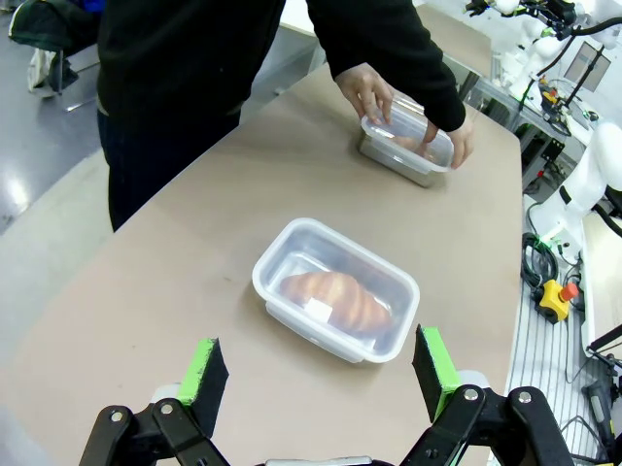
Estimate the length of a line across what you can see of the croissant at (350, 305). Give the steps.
Actual span ≈ 13.6 cm
Edges: (298, 274), (387, 328)
Span in the image = √((387 - 298)² + (328 - 274)²) = 104 px
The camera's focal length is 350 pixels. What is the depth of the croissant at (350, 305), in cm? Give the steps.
Distance = focal length × actual span / span in the image = 350 × 13.6 / 104 = 45.8 cm
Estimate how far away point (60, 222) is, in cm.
137.2
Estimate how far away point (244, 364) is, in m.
0.388
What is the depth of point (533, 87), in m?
1.561
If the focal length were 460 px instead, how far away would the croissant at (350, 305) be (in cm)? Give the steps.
Distance = focal length × actual span / span in the image = 460 × 13.6 / 104 = 60.2 cm
